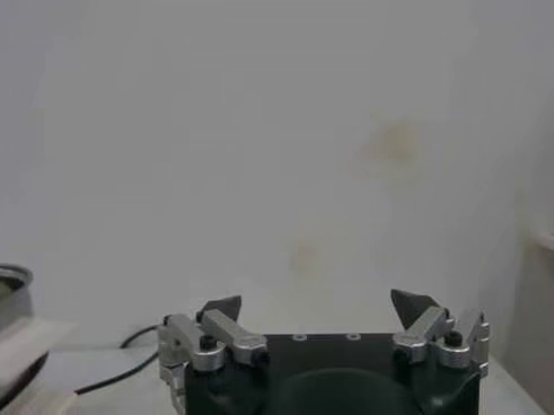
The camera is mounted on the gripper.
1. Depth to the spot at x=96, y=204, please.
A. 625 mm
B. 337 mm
A
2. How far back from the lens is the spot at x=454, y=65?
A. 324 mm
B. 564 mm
B
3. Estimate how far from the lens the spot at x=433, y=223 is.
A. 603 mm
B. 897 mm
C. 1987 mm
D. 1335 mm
A
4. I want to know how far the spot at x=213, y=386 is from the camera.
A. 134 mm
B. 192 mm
A
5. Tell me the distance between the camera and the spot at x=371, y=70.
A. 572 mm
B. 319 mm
A
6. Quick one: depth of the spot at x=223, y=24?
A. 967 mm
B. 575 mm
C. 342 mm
B
